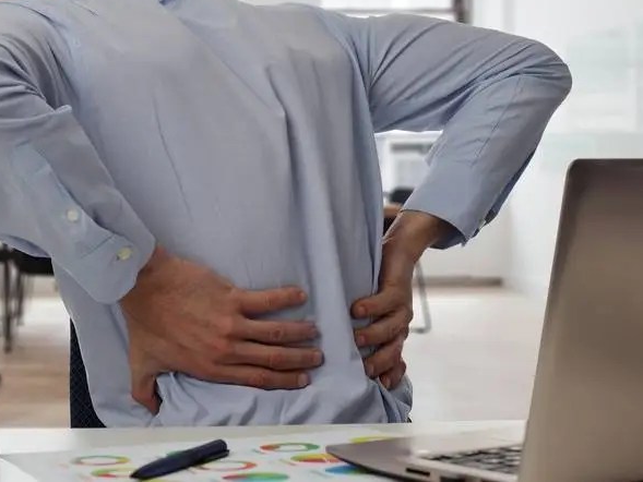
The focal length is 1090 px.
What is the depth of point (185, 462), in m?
0.857
